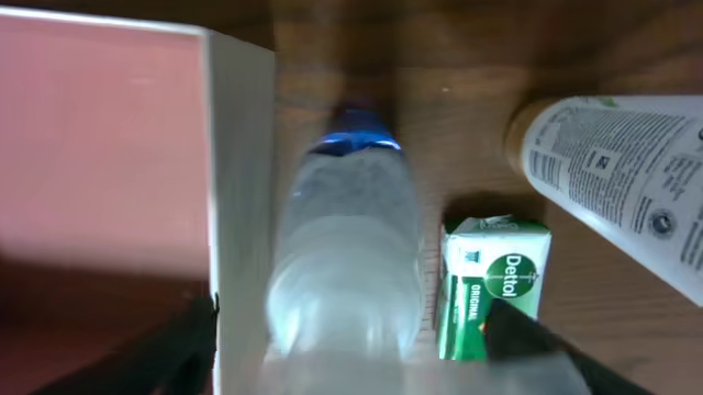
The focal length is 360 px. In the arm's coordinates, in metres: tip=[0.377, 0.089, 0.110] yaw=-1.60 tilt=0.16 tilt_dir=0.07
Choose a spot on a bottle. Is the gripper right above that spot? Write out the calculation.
Bottle: at (604, 151)
Spot straight below the gripper: (352, 201)
Error right in the image ~ 0.084 m
Error up in the image ~ 0.042 m
Image right, in the arm's axes = (cos(yaw), sin(yaw)) = (cos(-1.60), sin(-1.60)) = (-0.029, -1.000)
Image up, in the arm's axes = (-sin(yaw), cos(yaw)) = (1.000, -0.029)
Move = error right * image right + error up * image up = 0.084 * (-0.029, -1.000) + 0.042 * (1.000, -0.029) = (0.040, -0.085) m
Target = tip + move = (0.377, 0.089) + (0.040, -0.085) = (0.417, 0.004) m
Length of the move = sqrt(0.040**2 + (-0.085)**2) = 0.094 m
Lined up (within 0.02 m)? 0.094 >= 0.02, so no
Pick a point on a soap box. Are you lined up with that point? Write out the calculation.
Soap box: at (497, 246)
Spot straight below the gripper: (352, 201)
Error right in the image ~ 0.076 m
Error up in the image ~ -0.016 m
Image right, in the arm's axes = (cos(yaw), sin(yaw)) = (cos(-1.60), sin(-1.60)) = (-0.029, -1.000)
Image up, in the arm's axes = (-sin(yaw), cos(yaw)) = (1.000, -0.029)
Move = error right * image right + error up * image up = 0.076 * (-0.029, -1.000) + (-0.016) * (1.000, -0.029) = (-0.018, -0.076) m
Target = tip + move = (0.377, 0.089) + (-0.018, -0.076) = (0.359, 0.013) m
Length of the move = sqrt((-0.018)**2 + (-0.076)**2) = 0.078 m
Lined up (within 0.02 m)? 0.078 >= 0.02, so no
